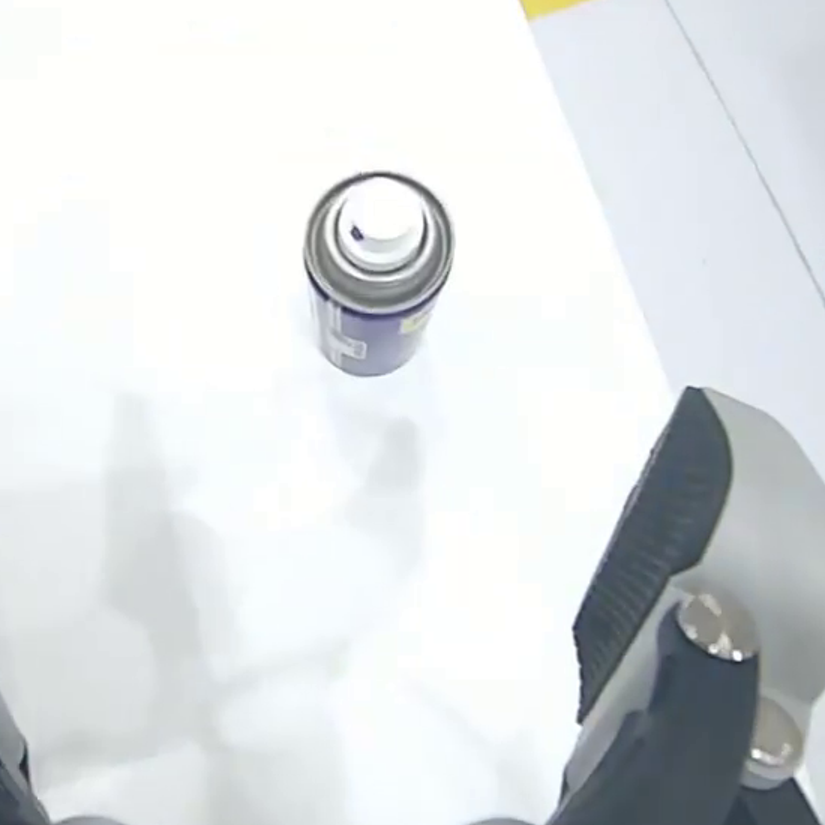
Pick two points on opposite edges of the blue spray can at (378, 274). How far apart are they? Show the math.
Physical size ≈ 4.2 cm
Edge pixels: (305, 274), (449, 274)
Size in pixels = 449 - 305 = 144 px
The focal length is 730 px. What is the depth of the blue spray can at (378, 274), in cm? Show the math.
Distance = focal length * physical size / size in pixels = 730 * 4.2 / 144 = 21.3 cm
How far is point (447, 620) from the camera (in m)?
0.279
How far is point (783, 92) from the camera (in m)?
0.948
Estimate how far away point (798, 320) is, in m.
0.884
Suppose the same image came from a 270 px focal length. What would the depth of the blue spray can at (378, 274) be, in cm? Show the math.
Distance = focal length * physical size / size in pixels = 270 * 4.2 / 144 = 7.9 cm
